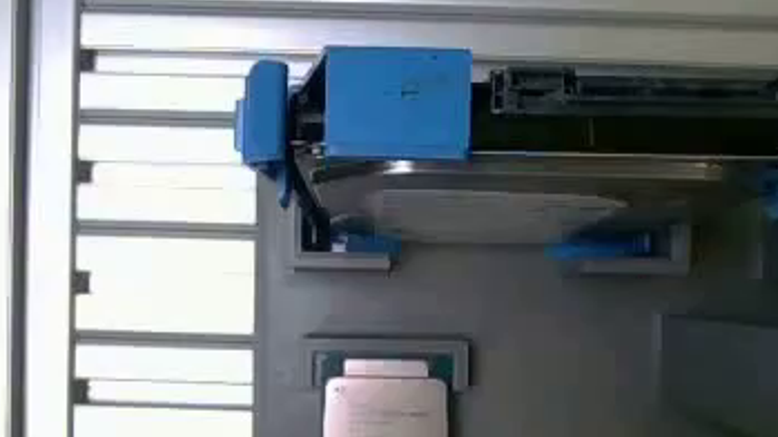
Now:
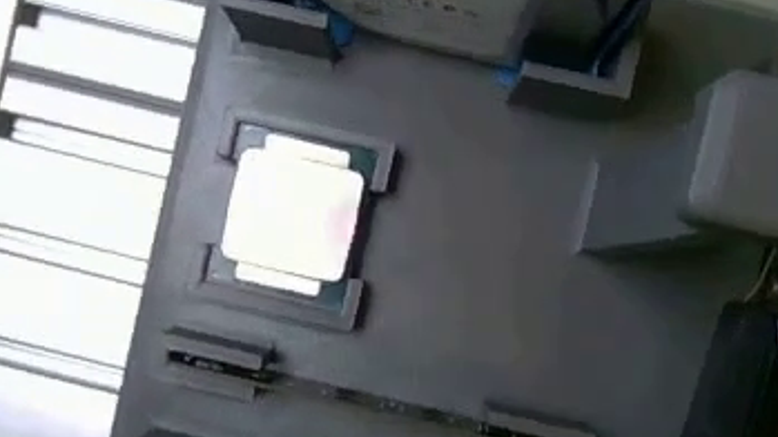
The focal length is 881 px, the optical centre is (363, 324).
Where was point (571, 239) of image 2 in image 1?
[648, 388]
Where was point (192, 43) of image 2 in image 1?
[248, 277]
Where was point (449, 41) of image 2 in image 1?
[501, 242]
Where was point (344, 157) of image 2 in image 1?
[422, 367]
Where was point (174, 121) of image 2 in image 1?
[247, 354]
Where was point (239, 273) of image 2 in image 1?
out of view
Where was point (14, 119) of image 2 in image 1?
[92, 382]
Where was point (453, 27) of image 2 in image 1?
[507, 238]
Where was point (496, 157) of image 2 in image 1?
[561, 328]
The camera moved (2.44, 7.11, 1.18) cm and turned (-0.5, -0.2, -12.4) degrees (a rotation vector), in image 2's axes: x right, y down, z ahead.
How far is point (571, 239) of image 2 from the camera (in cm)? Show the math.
In image 1: (648, 388)
Lens distortion: small
Corrected for the turn = (648, 388) rotated by (0.5, 0.2, 12.4) degrees = (632, 440)
Shift in y = 440 - 239 = 201 px
Pixels from centre = 440 - 324 = 116 px
Depth = (focal length × move down - pixels from centre × move ahead) / shift = (881 × 7.11 - 116 × 1.18) / 201 = (6263.91 - 136.88) / 201 = 6127.03 / 201 = 30.5 cm
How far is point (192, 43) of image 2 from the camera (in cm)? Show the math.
In image 1: (248, 277)
Lens distortion: small
Corrected for the turn = (248, 277) rotated by (0.5, 0.2, 12.4) degrees = (265, 246)
Shift in y = 246 - 43 = 203 px
Pixels from centre = 246 - 324 = -78 px
Depth = (focal length × move down - pixels from centre × move ahead) / shift = (881 × 7.11 - (-78) × 1.18) / 203 = (6263.91 - (-92.04)) / 203 = 6355.95 / 203 = 31.3 cm
